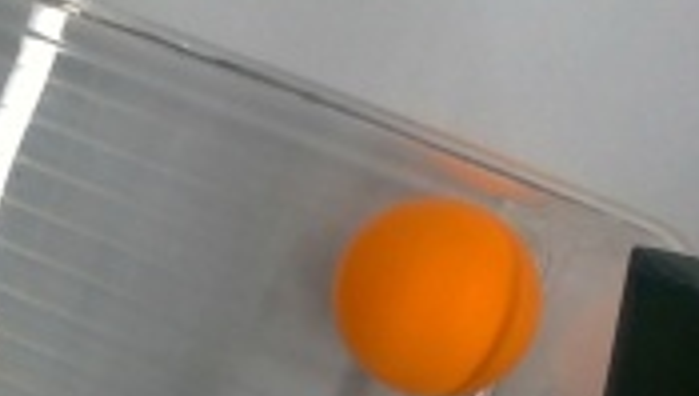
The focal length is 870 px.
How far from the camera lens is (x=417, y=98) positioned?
0.21 m

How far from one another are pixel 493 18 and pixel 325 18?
0.04 metres

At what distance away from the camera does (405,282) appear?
6.76 inches

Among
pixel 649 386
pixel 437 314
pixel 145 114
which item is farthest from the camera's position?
pixel 145 114

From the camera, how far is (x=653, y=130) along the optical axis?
212mm

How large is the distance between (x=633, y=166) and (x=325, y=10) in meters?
0.08

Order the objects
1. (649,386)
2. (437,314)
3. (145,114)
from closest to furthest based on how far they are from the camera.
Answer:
(649,386)
(437,314)
(145,114)

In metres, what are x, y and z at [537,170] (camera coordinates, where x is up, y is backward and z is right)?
(0.006, -0.212, 0.042)

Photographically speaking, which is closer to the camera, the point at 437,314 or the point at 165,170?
the point at 437,314

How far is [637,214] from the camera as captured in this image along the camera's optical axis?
212 millimetres

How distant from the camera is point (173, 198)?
209mm

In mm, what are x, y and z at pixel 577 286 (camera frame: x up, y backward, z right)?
(-21, -213, 51)

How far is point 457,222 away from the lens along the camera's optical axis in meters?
0.17

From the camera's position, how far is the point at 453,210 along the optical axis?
0.18m

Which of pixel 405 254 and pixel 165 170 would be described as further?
pixel 165 170

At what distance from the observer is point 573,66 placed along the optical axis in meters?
0.21

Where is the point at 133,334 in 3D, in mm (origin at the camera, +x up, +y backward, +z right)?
(-34, -210, -54)

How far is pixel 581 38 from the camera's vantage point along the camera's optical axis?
211 millimetres

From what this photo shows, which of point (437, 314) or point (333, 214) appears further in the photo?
point (333, 214)

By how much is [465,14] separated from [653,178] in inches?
2.22

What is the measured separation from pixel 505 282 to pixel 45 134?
11.5 cm

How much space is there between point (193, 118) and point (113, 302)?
50 mm
